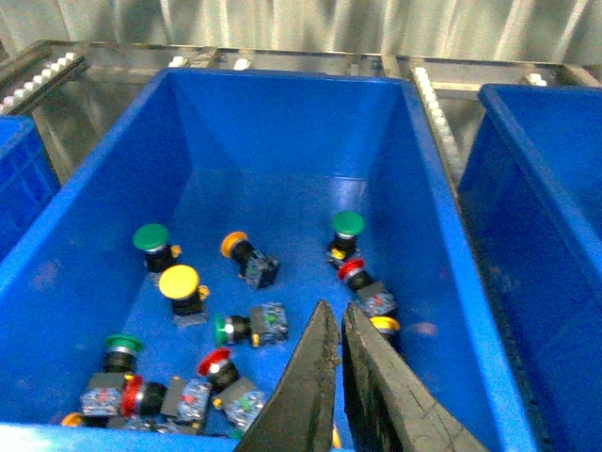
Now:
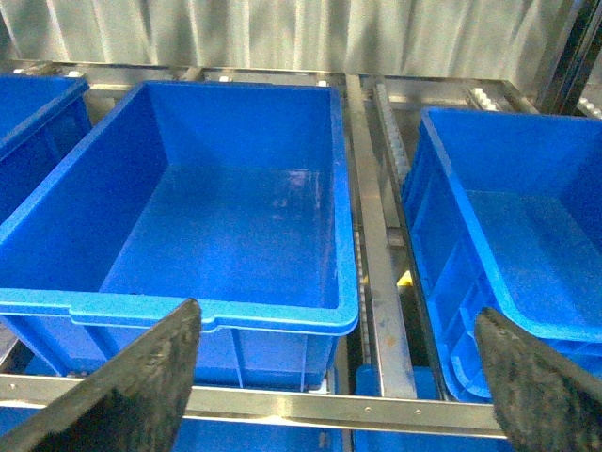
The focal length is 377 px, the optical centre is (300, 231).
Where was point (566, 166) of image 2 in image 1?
out of view
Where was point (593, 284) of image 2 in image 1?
out of view
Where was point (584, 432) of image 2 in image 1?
on the gripper
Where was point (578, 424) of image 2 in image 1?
on the gripper
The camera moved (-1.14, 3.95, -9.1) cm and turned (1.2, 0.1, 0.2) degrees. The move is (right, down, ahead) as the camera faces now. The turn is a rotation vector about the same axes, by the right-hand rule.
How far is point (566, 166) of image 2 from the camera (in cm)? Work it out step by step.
Match in image 1: out of view, so can't triangulate
Depth by eye ≈ 70.7 cm
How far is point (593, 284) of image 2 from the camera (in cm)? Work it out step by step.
Match in image 1: out of view, so can't triangulate
Depth by eye ≈ 57.9 cm
